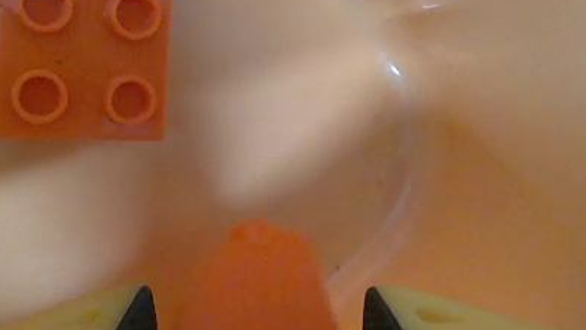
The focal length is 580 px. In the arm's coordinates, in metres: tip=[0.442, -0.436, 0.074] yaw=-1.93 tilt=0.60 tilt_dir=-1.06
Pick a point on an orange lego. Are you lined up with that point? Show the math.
Orange lego: at (252, 301)
Where the gripper would land, going straight down: (233, 290)
Gap right in the image ≈ 0.003 m
Gap up in the image ≈ -0.002 m
Image right, in the arm's axes = (cos(yaw), sin(yaw)) = (cos(-1.93), sin(-1.93)) = (-0.352, -0.936)
Image up, in the arm's axes = (-sin(yaw), cos(yaw)) = (0.936, -0.352)
Move = gap right × image right + gap up × image up = 0.003 × (-0.352, -0.936) + (-0.002) × (0.936, -0.352) = (-0.003, -0.002) m
Target = tip + move = (0.442, -0.436) + (-0.003, -0.002) = (0.439, -0.438) m
Distance to move = √((-0.003)² + (-0.002)²) = 0.004 m
Lined up (within 0.02 m)? 0.004 < 0.02, so yes
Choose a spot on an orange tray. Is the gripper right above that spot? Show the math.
Orange tray: at (542, 39)
Where the gripper would land, going straight down: (233, 290)
Gap right in the image ≈ 0.056 m
Gap up in the image ≈ 0.044 m
Image right, in the arm's axes = (cos(yaw), sin(yaw)) = (cos(-1.93), sin(-1.93)) = (-0.352, -0.936)
Image up, in the arm's axes = (-sin(yaw), cos(yaw)) = (0.936, -0.352)
Move = gap right × image right + gap up × image up = 0.056 × (-0.352, -0.936) + 0.044 × (0.936, -0.352) = (0.021, -0.068) m
Target = tip + move = (0.442, -0.436) + (0.021, -0.068) = (0.463, -0.504) m
Distance to move = √(0.021² + (-0.068)²) = 0.071 m
Lined up (within 0.02 m)? 0.071 ≥ 0.02, so no
